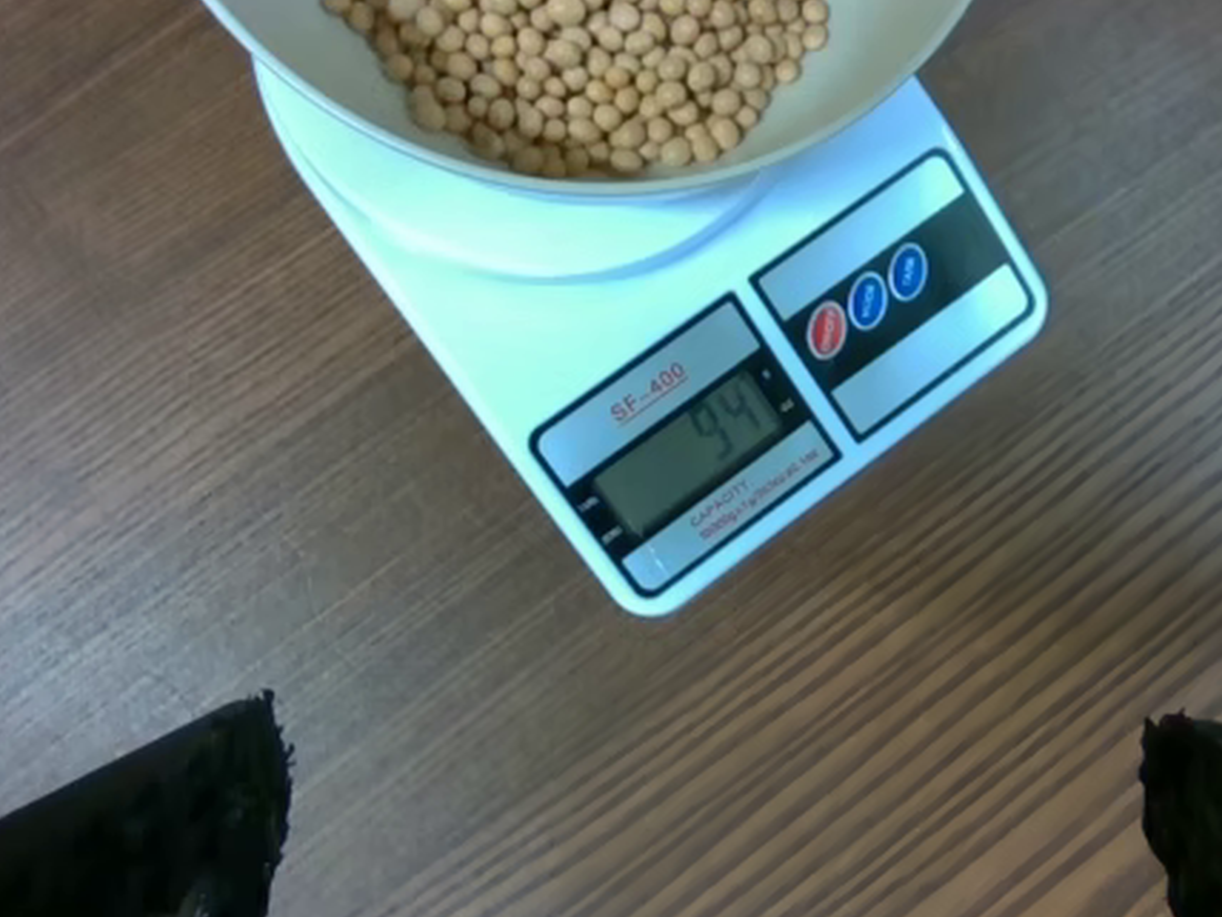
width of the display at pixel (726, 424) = 0.8 inches
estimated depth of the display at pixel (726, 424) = 9.9 inches
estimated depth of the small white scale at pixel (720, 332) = 9.8 inches
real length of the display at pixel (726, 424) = 2.0 inches
